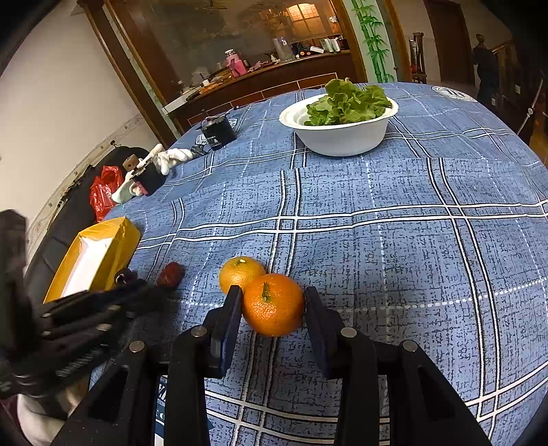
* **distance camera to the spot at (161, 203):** 31.9cm
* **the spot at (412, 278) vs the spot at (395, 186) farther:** the spot at (395, 186)
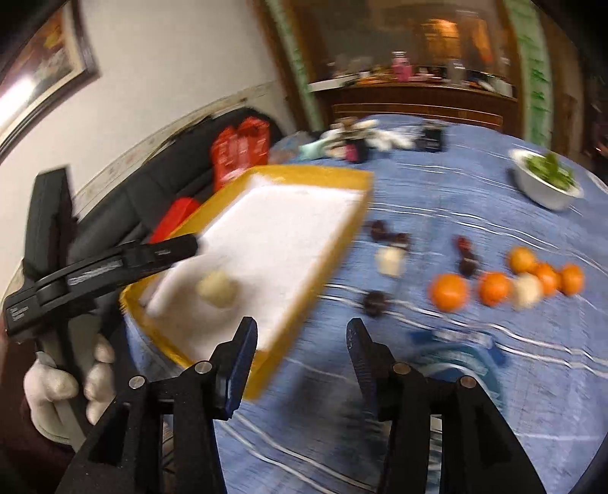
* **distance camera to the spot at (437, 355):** 15.2cm
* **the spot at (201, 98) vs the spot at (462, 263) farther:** the spot at (201, 98)
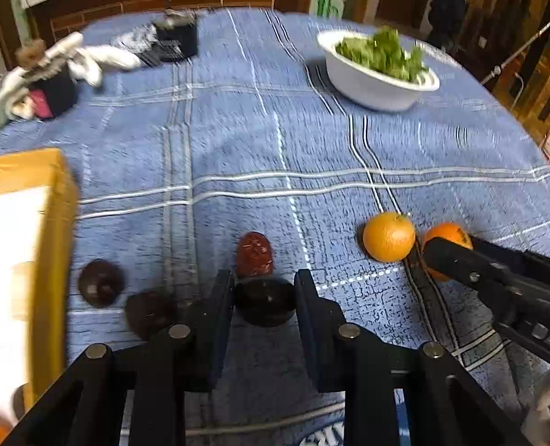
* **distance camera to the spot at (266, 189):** 19.2cm
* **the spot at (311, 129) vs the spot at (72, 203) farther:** the spot at (311, 129)
